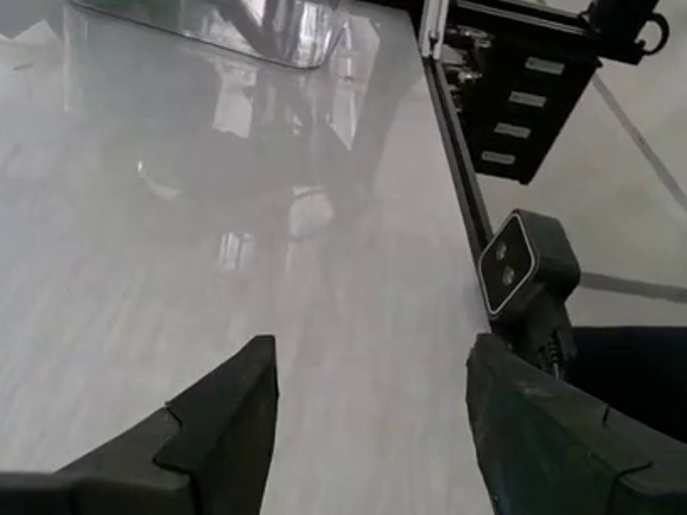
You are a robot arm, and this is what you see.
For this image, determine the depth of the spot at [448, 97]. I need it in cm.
48.5 cm.

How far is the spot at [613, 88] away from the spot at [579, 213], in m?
roughly 1.293 m

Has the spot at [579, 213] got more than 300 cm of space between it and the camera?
no

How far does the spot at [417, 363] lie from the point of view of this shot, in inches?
The camera is 10.7 in from the spot at [417, 363].

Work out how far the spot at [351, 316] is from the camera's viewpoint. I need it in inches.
The camera is 11.2 in from the spot at [351, 316].

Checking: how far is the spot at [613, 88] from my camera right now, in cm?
The camera is 291.1 cm from the spot at [613, 88].

